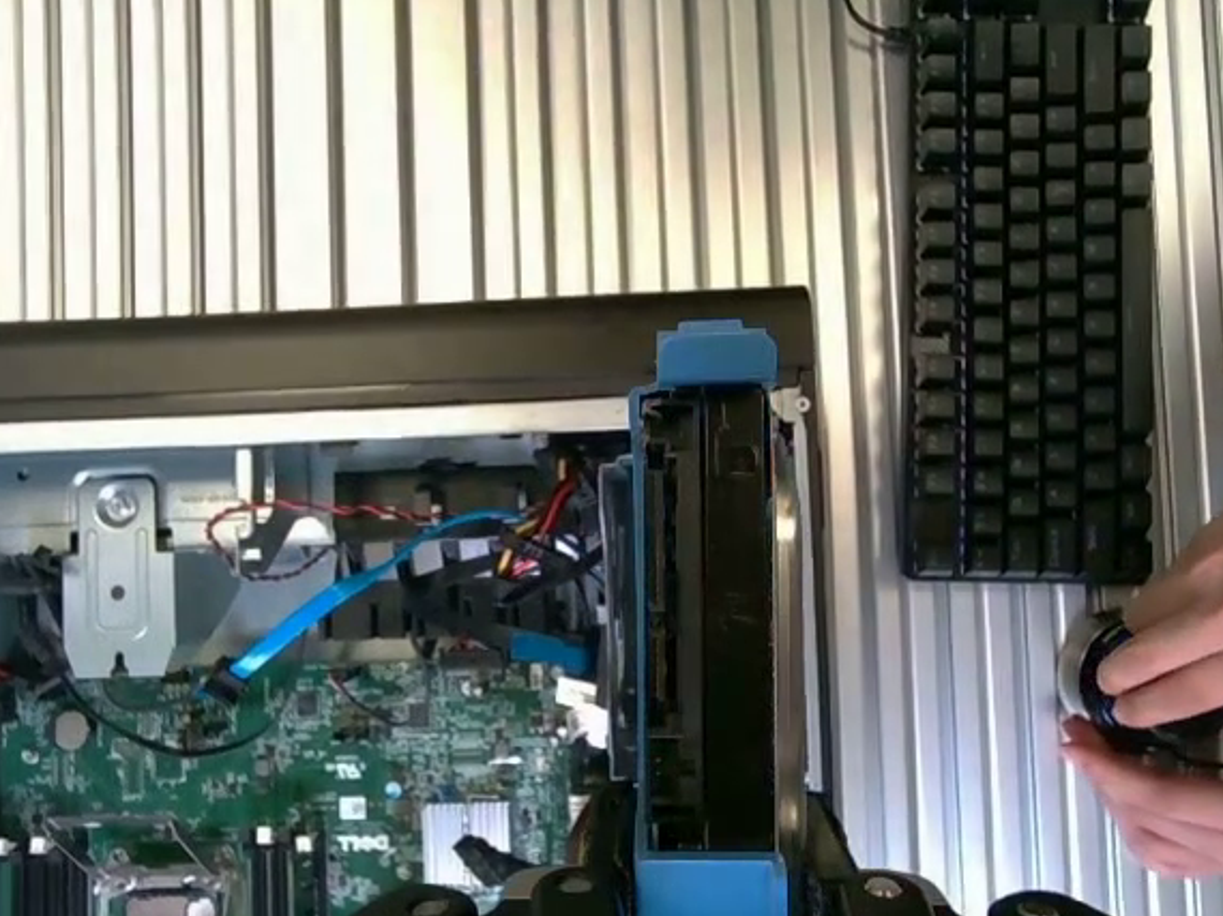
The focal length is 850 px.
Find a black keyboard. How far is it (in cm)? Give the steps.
Pixel: (1030, 348)
Edges: (914, 276), (1152, 279)
Apparent size = √((1152 − 914)² + (279 − 276)²) = 238 px
Physical size ≈ 12.1 cm
Depth = focal length × physical size / apparent size = 850 × 12.1 / 238 = 43.2 cm
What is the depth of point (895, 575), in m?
0.452
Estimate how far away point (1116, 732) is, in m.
0.423
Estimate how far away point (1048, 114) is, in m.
0.426
